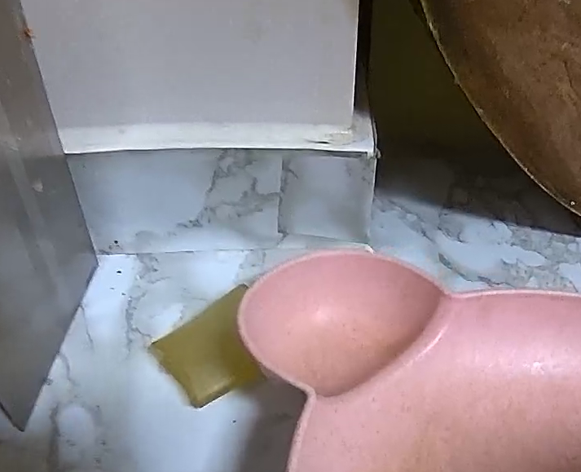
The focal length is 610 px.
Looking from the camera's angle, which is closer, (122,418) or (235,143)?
(122,418)

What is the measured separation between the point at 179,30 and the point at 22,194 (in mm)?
85

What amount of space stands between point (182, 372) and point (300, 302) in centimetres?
5.4

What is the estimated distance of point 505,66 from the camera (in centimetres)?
21.5

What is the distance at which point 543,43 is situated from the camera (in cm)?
20.8

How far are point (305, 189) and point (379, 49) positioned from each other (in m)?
0.077

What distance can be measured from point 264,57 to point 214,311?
0.331 feet

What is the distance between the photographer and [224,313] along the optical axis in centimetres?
23.4

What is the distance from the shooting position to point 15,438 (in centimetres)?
20.6

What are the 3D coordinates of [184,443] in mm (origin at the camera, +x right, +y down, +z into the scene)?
(-38, 73, 206)

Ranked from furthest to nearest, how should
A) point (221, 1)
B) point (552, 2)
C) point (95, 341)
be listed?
point (95, 341), point (221, 1), point (552, 2)

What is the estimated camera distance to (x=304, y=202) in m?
0.264

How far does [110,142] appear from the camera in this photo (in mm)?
250

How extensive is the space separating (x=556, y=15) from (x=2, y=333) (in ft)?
0.757

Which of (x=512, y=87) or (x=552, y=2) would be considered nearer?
(x=552, y=2)

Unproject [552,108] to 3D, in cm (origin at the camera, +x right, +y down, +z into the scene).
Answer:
(10.4, -5.5, 22.8)

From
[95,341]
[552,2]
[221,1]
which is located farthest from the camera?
[95,341]

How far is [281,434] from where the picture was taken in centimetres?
20.8

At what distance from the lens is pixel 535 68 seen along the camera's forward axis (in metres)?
0.215

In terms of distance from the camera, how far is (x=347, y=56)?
23.0cm

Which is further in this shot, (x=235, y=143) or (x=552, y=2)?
(x=235, y=143)

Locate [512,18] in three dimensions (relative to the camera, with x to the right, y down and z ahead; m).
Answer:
(0.078, -0.081, 0.200)

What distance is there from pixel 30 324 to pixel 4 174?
0.195 feet
